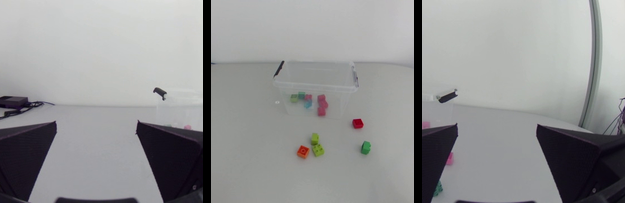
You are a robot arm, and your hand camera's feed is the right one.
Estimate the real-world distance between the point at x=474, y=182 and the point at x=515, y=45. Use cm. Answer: 72.8 centimeters.
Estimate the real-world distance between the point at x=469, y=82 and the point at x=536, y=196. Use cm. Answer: 69.6 centimeters.
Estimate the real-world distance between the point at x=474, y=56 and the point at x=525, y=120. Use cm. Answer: 47.6 centimeters.
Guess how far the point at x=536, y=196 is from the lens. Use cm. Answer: 23.3 centimeters.
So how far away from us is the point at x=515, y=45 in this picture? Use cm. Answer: 73.1 centimeters.
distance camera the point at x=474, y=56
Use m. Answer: 0.692 meters.
